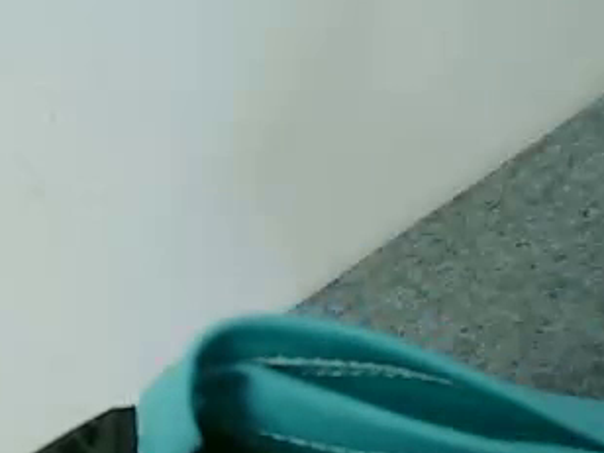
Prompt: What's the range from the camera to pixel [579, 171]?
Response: 500 mm

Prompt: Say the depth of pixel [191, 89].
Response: 439 mm

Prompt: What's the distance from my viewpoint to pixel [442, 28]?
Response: 491 mm

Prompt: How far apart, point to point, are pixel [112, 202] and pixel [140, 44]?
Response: 82 mm

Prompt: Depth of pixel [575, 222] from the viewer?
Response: 477 mm

